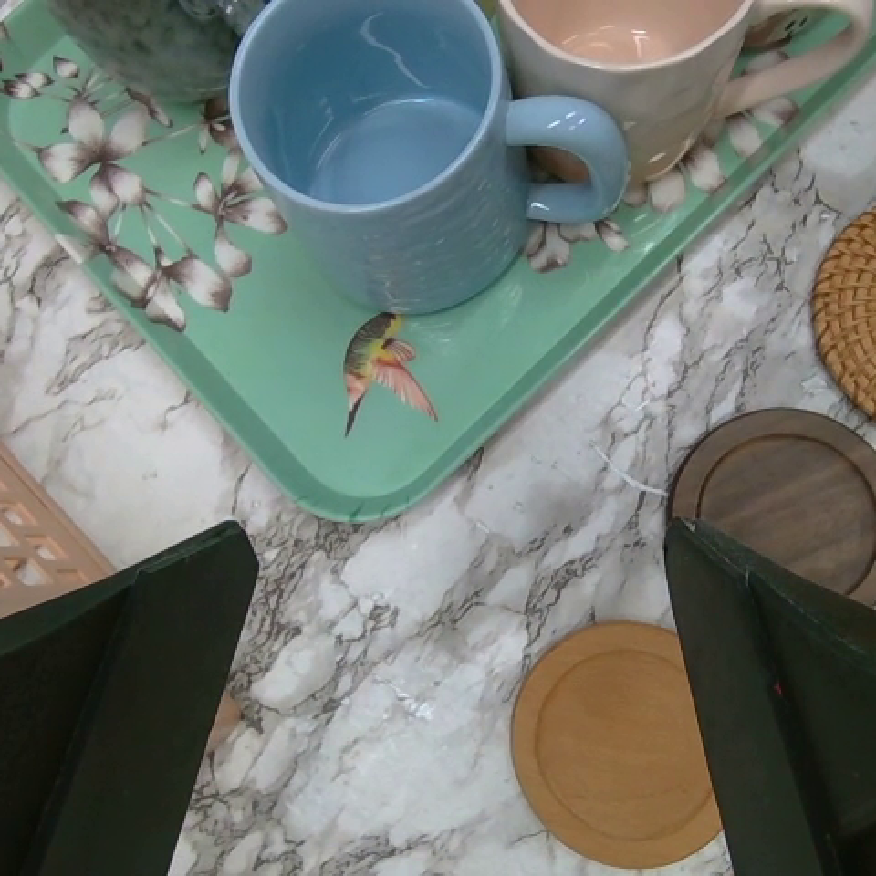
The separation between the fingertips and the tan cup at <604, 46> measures 24 cm.
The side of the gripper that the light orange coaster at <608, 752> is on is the right.
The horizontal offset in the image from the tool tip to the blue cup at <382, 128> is 4 cm left.
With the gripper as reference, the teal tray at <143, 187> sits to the left.
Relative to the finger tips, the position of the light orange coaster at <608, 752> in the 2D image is lower.
